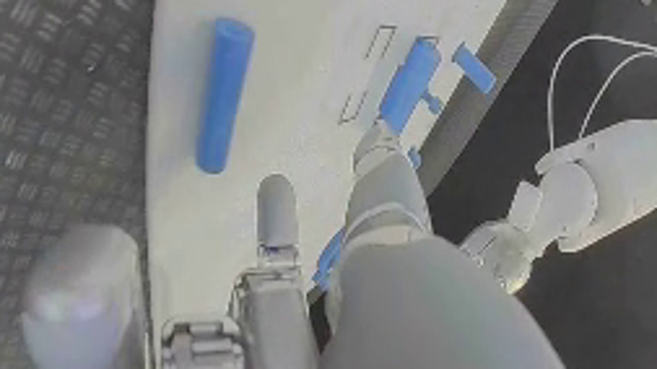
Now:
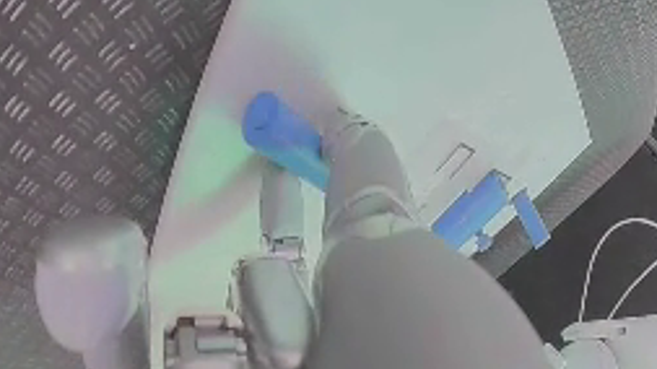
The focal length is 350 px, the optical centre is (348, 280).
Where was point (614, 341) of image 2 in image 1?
[586, 159]
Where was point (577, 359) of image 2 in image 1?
[554, 187]
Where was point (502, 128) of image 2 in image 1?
out of view
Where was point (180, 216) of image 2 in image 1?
[161, 188]
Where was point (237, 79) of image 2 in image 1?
[176, 58]
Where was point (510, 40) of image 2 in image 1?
out of view
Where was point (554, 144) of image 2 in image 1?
out of view
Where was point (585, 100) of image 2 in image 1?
out of view
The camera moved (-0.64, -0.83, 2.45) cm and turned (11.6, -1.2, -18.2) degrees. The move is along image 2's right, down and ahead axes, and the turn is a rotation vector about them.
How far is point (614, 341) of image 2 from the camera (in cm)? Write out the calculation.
In image 1: (586, 159)
Lens distortion: too large to triangulate
Depth by eye ≈ 36.1 cm
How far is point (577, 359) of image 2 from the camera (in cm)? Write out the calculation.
In image 1: (554, 187)
Lens distortion: too large to triangulate
Depth by eye ≈ 35.9 cm
